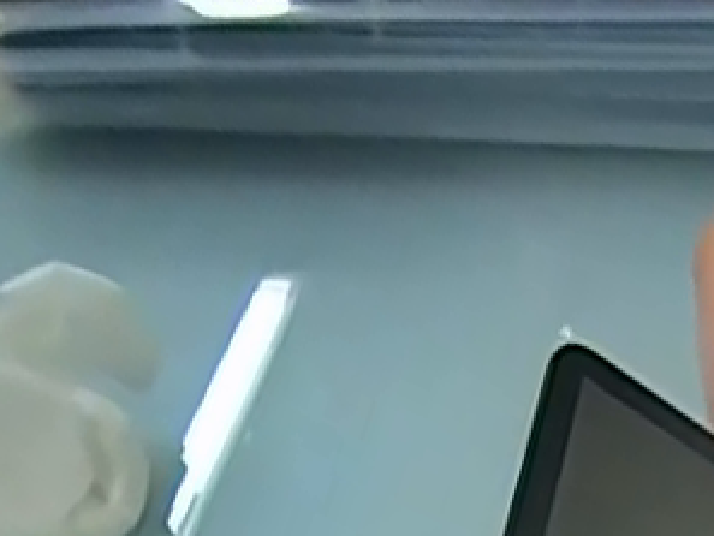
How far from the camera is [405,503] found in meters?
0.447

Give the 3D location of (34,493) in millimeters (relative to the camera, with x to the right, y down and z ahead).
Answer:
(-64, 45, 325)

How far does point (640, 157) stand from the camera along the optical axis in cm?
38.9

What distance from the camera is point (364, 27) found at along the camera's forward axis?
389 millimetres

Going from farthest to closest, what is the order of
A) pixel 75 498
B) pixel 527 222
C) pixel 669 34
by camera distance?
pixel 527 222 → pixel 669 34 → pixel 75 498

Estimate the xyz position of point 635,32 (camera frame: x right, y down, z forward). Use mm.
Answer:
(67, -57, 367)

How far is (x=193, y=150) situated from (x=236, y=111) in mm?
19

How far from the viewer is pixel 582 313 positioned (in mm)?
418

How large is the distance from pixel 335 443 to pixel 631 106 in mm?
133

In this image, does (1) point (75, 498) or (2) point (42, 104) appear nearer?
(1) point (75, 498)

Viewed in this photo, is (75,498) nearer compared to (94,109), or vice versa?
(75,498)

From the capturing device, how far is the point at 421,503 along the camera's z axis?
447mm

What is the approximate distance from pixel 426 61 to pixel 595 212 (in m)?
0.060

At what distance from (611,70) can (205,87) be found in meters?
0.109

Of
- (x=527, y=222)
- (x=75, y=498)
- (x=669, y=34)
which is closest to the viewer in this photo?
(x=75, y=498)

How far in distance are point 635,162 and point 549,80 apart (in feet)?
0.105

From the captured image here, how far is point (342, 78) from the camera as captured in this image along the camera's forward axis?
0.397 meters

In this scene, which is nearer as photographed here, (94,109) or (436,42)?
(436,42)

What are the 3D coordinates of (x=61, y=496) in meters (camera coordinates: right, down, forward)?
(-0.059, 0.045, 0.325)

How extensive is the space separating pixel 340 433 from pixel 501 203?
85 mm

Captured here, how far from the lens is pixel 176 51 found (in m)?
0.409

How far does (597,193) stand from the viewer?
1.305 feet

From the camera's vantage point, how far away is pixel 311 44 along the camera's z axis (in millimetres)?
394
